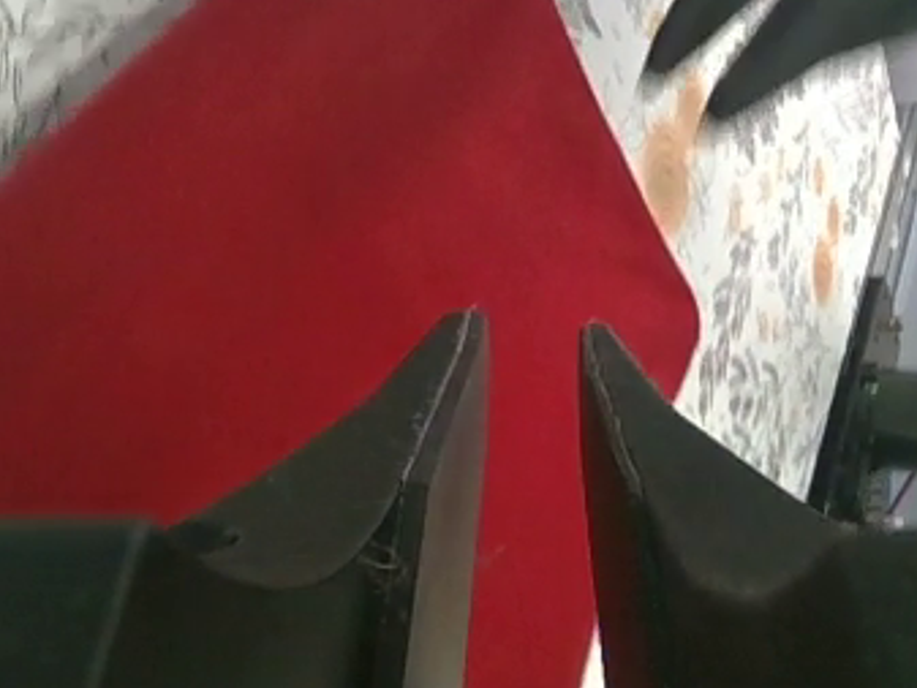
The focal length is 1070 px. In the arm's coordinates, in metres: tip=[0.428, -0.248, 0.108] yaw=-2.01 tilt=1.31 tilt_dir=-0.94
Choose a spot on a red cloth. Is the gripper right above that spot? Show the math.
Red cloth: at (357, 150)
Where the gripper would land: (121, 338)
Offset right in the picture ≈ 0.056 m
Offset up in the picture ≈ 0.043 m
Picture right, in the arm's axes = (cos(yaw), sin(yaw)) = (cos(-2.01), sin(-2.01)) = (-0.425, -0.905)
Picture up, in the arm's axes = (-sin(yaw), cos(yaw)) = (0.905, -0.425)
Move = offset right * picture right + offset up * picture up = 0.056 * (-0.425, -0.905) + 0.043 * (0.905, -0.425) = (0.015, -0.069) m
Target = tip + move = (0.428, -0.248) + (0.015, -0.069) = (0.443, -0.317) m
Length of the move = sqrt(0.015^2 + (-0.069)^2) = 0.071 m
Lined up (within 0.02 m)? 0.071 >= 0.02, so no
